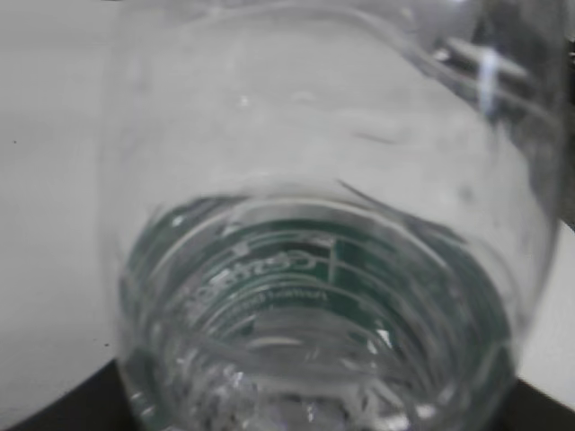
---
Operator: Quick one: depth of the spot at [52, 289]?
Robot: about 17.5 cm
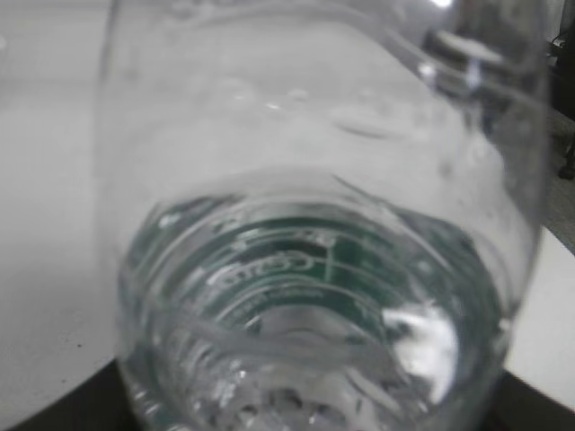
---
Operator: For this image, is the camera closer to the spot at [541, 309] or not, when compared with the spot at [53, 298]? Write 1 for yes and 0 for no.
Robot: 0
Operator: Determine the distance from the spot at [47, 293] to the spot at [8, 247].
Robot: about 3.0 cm
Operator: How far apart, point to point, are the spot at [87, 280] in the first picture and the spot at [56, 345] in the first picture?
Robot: about 2.9 cm
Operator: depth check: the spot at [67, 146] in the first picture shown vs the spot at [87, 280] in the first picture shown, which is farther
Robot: the spot at [67, 146] in the first picture shown
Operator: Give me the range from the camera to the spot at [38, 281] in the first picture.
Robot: about 17.6 cm
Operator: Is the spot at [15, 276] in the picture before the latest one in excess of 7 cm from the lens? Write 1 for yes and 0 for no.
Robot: 1
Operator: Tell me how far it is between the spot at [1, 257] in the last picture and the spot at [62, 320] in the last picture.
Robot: about 4.0 cm
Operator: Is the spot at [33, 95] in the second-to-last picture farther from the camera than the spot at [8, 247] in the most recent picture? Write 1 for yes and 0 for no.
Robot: 1
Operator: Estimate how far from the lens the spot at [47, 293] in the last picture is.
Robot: about 17.1 cm
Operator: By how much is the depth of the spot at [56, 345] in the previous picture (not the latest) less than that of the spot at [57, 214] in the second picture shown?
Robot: 4.2 cm
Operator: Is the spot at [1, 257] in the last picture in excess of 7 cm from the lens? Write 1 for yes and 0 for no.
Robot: 1
